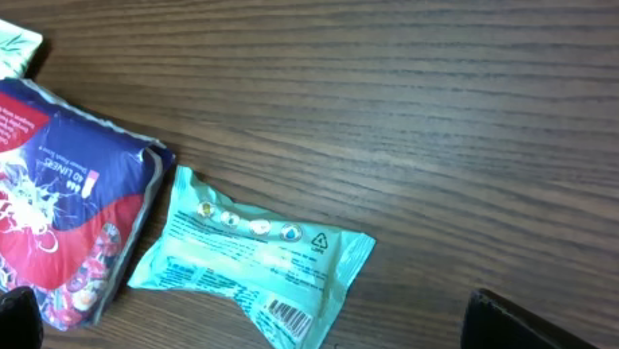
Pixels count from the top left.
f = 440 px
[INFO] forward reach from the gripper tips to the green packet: 136 mm
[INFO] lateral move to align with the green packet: left by 10 mm
